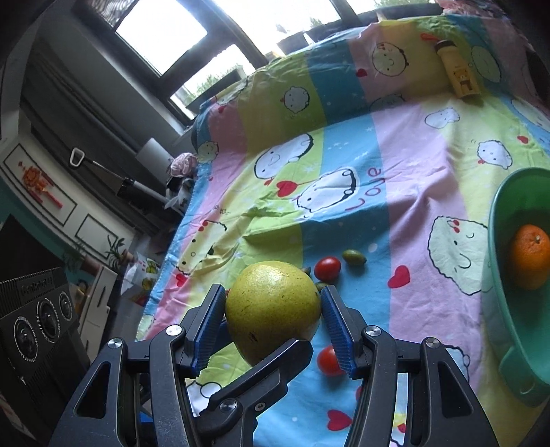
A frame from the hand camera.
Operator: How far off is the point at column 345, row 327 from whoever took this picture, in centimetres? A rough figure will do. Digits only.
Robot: 8
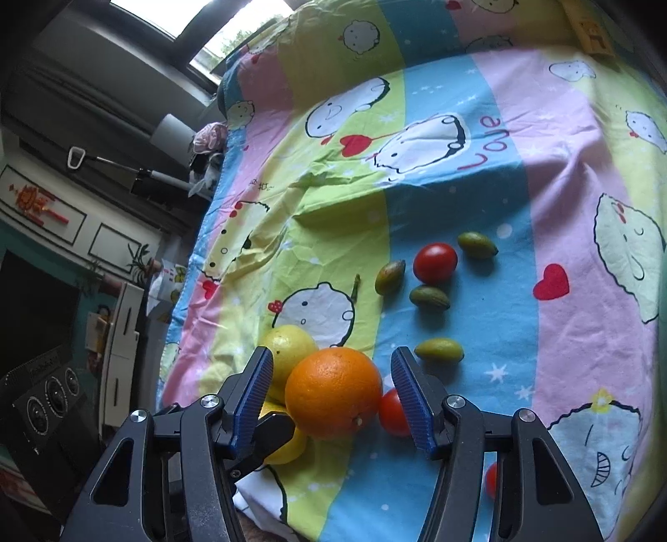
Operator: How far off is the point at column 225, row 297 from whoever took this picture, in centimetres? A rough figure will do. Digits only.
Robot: 33
